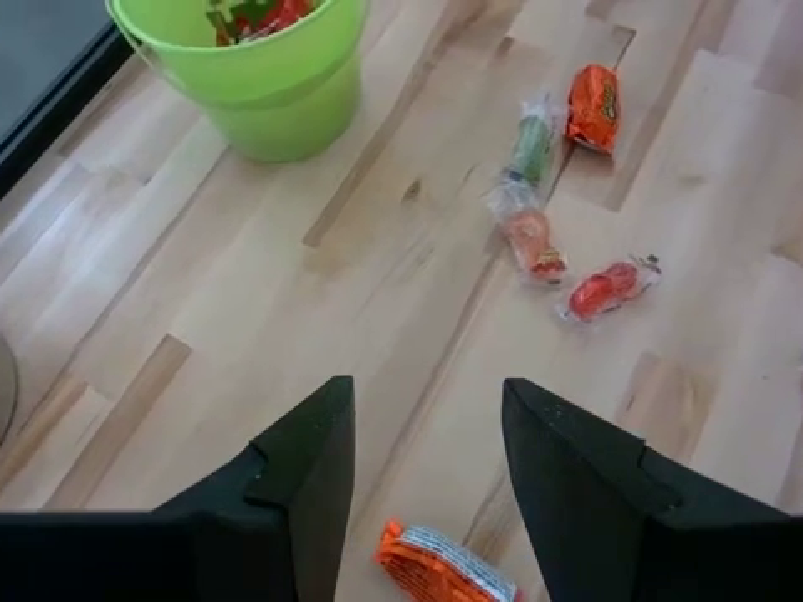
<question>Would you say the green cup located at (273, 86) is less than 4.2 inches from the gripper's fingertips? Yes or no?</question>
<answer>no</answer>
